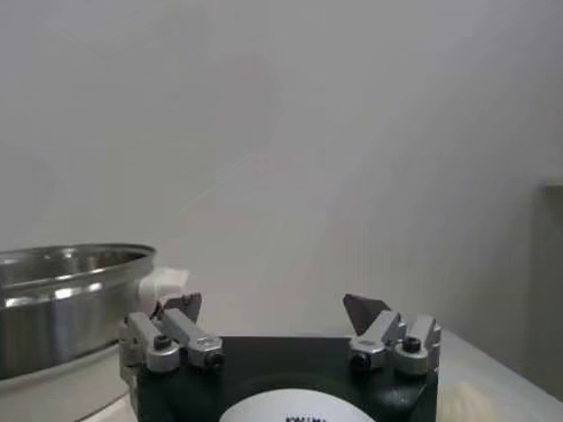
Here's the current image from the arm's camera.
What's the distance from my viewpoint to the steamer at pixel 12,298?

28.0 centimetres from the camera.

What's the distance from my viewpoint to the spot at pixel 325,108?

71.5 centimetres from the camera.

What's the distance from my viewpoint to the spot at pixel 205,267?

70.1 centimetres from the camera.

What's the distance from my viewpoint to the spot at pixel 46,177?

65.0 centimetres from the camera.

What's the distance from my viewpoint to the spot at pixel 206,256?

70.0 centimetres from the camera.

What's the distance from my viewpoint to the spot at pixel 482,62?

75.7 centimetres from the camera.

